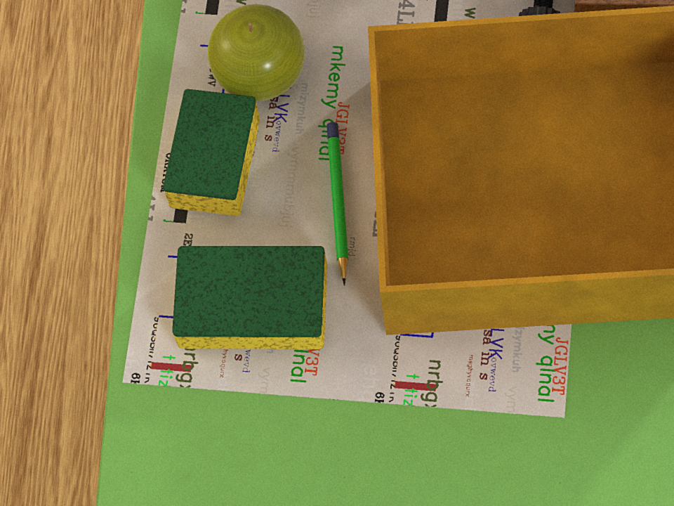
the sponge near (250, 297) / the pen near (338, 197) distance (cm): 12
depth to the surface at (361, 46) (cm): 188
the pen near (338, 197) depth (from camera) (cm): 182
